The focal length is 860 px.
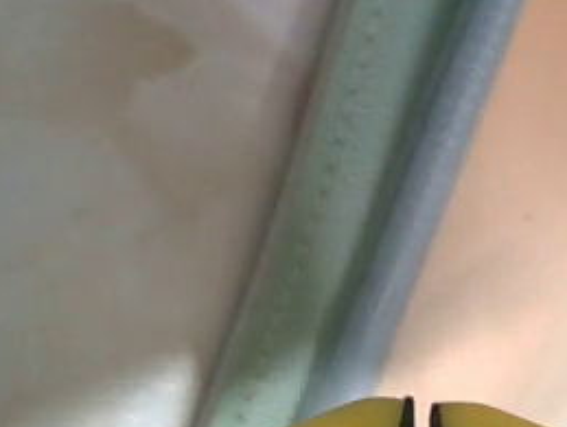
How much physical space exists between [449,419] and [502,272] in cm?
3.1

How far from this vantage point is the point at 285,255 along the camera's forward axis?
0.10 m

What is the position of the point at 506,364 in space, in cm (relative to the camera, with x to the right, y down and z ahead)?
(3.0, 2.1, 11.7)

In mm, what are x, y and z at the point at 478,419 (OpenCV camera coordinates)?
(19, 20, 84)

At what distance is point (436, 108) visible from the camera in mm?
100

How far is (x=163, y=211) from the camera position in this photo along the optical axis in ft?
0.32

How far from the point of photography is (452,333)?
0.367 ft

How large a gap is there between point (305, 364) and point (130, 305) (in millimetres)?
24

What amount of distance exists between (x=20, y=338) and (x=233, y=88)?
0.113ft

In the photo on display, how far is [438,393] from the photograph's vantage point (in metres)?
0.12

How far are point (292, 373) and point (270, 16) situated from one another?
45mm

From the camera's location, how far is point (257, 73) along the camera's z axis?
0.09 meters

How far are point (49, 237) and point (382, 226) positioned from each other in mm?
38

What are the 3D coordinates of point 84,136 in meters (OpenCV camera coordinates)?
(-0.020, -0.008, 0.091)

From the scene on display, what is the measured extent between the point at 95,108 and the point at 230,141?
0.01 metres

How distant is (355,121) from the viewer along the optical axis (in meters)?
0.10

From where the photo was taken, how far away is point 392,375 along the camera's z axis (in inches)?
4.42

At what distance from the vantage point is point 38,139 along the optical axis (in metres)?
0.09
